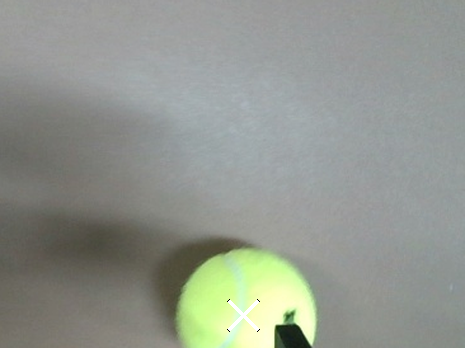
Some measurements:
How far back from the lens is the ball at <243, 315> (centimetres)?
21.9 centimeters.
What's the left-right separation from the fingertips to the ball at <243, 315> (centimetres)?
Right 4.7 centimeters.
